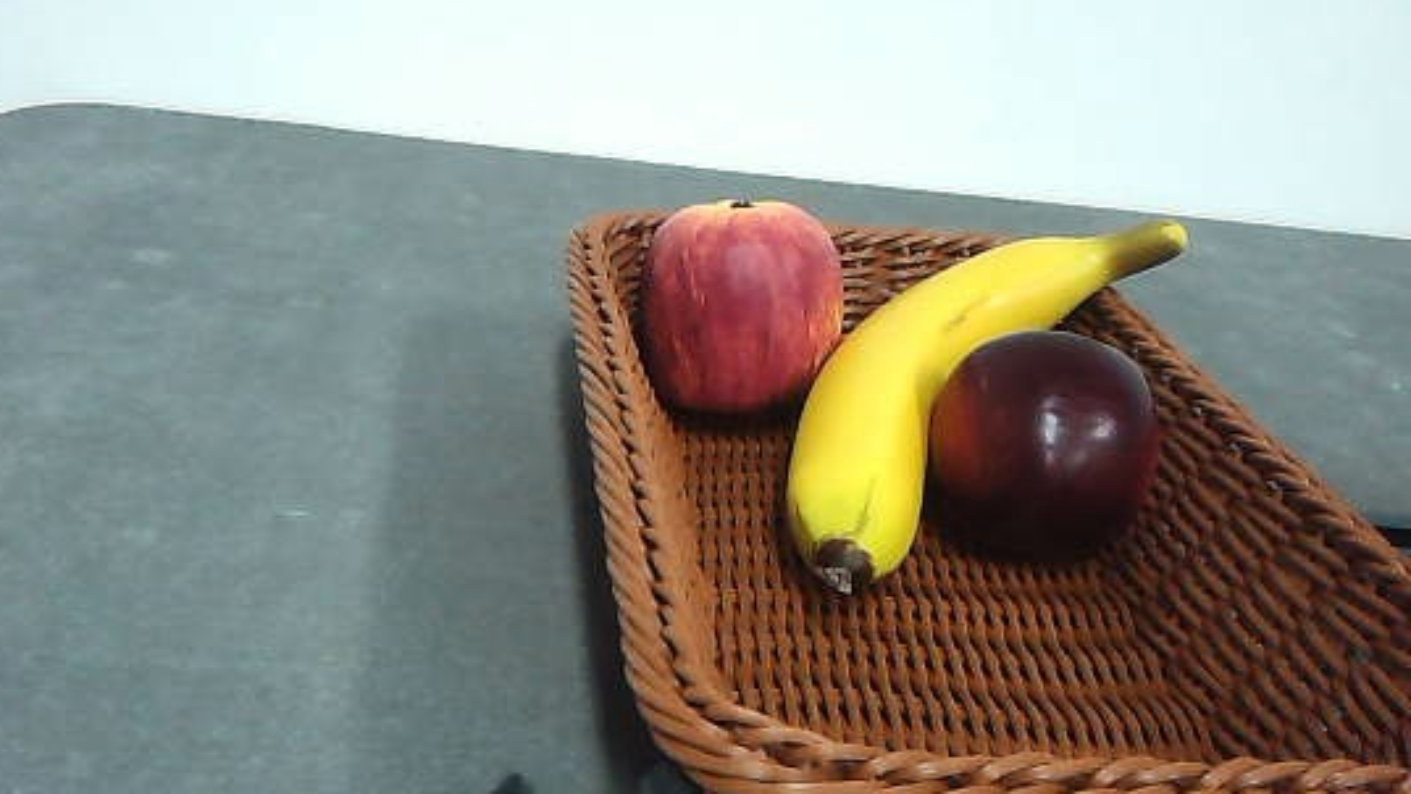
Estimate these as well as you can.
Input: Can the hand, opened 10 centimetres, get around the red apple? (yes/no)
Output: yes
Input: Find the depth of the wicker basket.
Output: 31.5 centimetres
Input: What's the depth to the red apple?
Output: 37.8 centimetres
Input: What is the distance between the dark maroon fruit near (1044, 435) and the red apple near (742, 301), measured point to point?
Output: 10.1 centimetres
